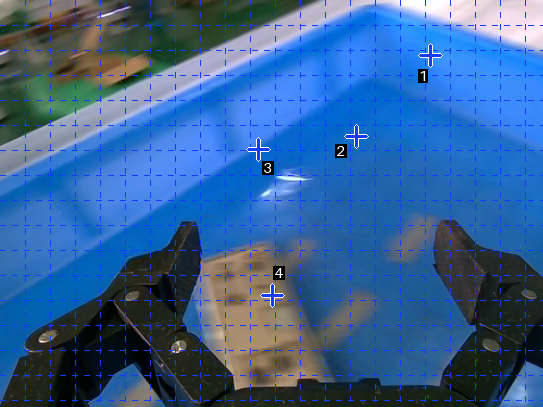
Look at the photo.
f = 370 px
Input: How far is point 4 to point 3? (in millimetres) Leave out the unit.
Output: 156
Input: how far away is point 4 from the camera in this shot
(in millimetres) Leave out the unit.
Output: 200
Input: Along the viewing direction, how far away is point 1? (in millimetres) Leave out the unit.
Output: 325
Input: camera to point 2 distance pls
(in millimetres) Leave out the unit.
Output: 324
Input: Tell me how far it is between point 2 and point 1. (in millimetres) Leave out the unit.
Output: 99
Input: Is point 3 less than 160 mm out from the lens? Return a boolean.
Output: false
